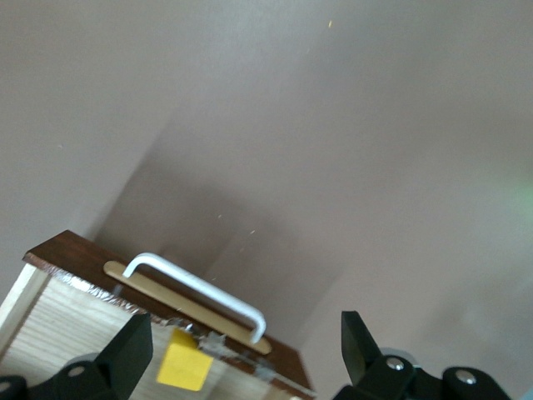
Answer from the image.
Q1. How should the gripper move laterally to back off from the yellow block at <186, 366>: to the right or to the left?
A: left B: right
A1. B: right

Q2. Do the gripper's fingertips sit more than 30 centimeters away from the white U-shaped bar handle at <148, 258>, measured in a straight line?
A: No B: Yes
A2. A: No

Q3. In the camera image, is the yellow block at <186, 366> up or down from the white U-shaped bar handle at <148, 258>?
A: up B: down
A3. B: down

